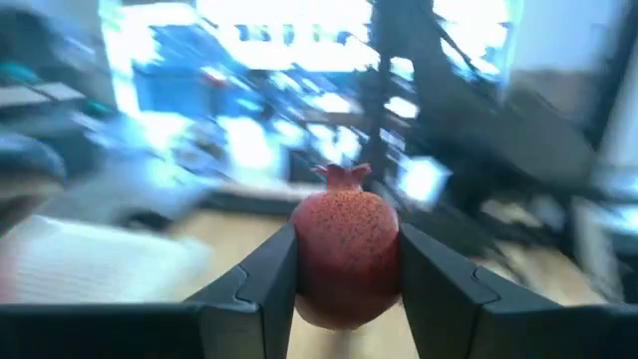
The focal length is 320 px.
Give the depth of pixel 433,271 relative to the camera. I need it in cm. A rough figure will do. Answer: 8 centimeters
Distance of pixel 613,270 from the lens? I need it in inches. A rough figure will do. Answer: 19 inches
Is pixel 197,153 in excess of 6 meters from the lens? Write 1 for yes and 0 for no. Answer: 0
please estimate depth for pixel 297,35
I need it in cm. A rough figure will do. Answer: 324 centimeters
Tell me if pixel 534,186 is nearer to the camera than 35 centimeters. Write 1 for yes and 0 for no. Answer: 1
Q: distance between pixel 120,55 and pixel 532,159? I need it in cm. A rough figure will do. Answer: 438 centimeters
